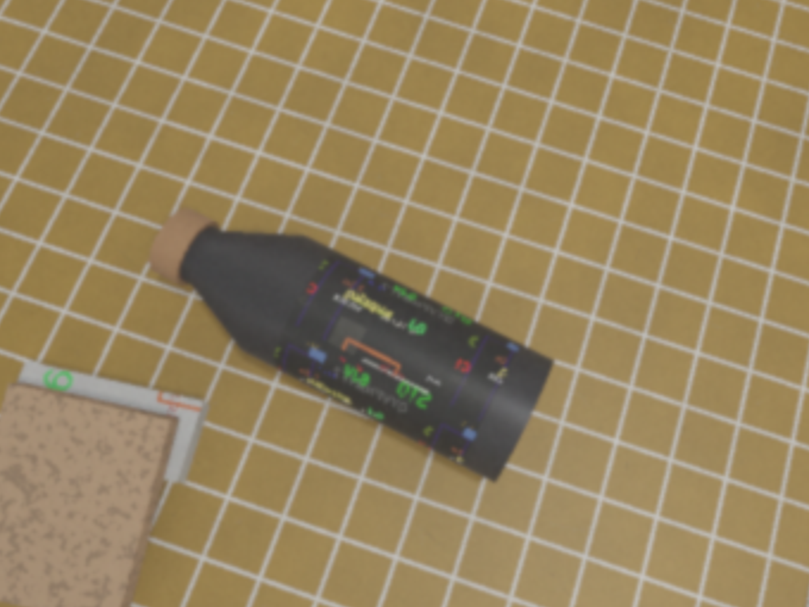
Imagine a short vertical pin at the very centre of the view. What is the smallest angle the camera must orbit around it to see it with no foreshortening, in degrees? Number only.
76

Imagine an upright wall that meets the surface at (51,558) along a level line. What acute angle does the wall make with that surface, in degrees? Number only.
79

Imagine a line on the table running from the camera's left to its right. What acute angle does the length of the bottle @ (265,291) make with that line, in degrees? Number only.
28

